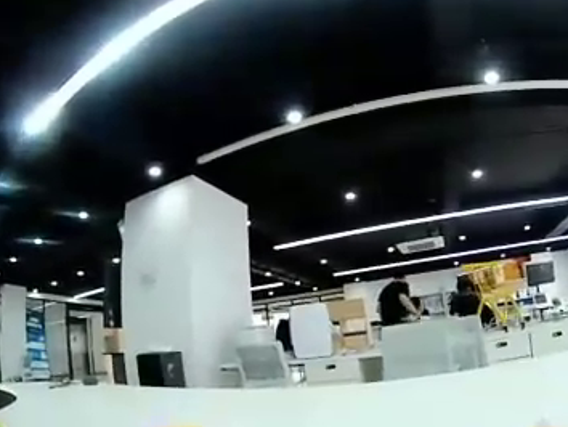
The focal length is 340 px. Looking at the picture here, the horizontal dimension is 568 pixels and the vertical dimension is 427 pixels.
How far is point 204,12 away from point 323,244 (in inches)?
159.22

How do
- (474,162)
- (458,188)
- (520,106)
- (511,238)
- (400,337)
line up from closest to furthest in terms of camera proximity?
(400,337), (520,106), (474,162), (458,188), (511,238)

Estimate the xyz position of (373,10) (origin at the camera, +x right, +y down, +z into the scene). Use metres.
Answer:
(0.523, -1.463, 2.032)

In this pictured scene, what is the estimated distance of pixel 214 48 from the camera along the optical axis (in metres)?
2.354

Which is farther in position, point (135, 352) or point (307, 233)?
point (307, 233)

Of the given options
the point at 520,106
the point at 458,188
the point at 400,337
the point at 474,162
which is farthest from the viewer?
the point at 458,188

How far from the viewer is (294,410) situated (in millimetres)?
640

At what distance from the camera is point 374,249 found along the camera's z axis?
5.394 m

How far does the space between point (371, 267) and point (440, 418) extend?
513.2 centimetres

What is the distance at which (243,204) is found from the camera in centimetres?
400.6

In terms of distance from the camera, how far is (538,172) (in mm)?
3755

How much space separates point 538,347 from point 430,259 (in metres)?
3.573

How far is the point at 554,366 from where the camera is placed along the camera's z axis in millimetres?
524

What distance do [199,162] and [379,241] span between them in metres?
3.197

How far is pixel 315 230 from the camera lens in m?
5.533

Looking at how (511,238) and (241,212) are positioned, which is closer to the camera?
(241,212)

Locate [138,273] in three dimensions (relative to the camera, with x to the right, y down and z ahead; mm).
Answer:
(-1488, 536, 3170)

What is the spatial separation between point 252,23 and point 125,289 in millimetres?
2693

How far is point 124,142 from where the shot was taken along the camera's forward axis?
10.390ft

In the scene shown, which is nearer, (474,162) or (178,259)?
(178,259)

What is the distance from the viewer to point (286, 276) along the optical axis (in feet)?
17.713

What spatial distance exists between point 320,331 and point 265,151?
6.777 feet

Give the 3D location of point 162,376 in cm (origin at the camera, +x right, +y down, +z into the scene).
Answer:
(-102.4, 121.4, 234.9)
